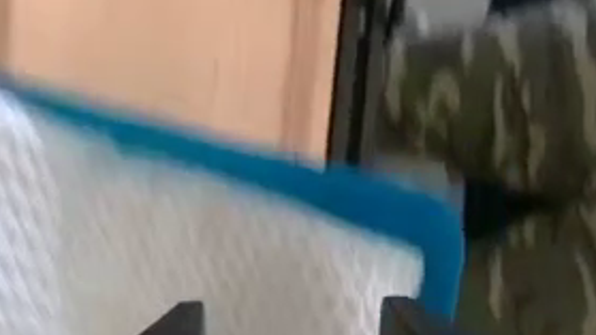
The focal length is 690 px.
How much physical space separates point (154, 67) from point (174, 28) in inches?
0.68

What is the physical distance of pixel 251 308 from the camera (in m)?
0.201

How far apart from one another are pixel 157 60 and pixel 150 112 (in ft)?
0.066

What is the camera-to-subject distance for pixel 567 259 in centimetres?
60.3

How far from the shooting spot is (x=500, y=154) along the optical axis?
638 mm

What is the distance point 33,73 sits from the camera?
241 millimetres

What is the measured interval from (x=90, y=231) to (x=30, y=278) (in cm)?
2.2

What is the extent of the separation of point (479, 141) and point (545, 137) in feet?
0.179

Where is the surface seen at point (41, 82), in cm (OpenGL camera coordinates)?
(-9.2, 3.1, -24.2)

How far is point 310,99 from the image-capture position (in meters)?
0.289

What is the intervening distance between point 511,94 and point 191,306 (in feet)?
1.895

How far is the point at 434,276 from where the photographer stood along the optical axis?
22.4cm

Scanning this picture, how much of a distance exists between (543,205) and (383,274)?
469mm

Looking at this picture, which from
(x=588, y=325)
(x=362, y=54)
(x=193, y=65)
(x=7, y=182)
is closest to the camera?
(x=7, y=182)

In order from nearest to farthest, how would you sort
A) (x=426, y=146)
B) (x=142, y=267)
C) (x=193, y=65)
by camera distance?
(x=142, y=267), (x=193, y=65), (x=426, y=146)

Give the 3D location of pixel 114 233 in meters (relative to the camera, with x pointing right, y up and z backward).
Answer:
(-0.052, -0.019, -0.189)

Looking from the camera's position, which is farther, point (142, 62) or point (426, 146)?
point (426, 146)

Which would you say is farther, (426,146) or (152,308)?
(426,146)

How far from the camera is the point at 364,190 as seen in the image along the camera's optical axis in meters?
0.219

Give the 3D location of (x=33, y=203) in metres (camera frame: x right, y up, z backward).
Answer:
(-0.067, -0.009, -0.168)

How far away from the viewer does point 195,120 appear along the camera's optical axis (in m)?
0.266

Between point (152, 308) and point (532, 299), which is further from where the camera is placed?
point (532, 299)

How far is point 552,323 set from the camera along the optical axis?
23.14 inches
